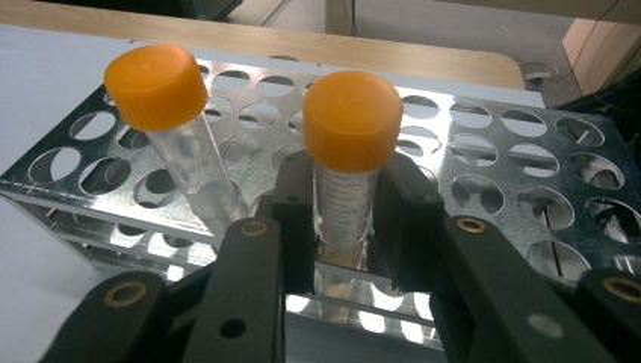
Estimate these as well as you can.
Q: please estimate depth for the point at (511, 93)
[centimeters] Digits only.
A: 28.4
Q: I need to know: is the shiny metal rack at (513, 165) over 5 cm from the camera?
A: Yes.
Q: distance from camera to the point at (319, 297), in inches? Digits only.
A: 5.1
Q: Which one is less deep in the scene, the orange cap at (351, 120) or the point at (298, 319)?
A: orange cap at (351, 120)
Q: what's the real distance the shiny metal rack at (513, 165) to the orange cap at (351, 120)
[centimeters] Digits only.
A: 10.3
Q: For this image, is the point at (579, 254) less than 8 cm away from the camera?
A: No.
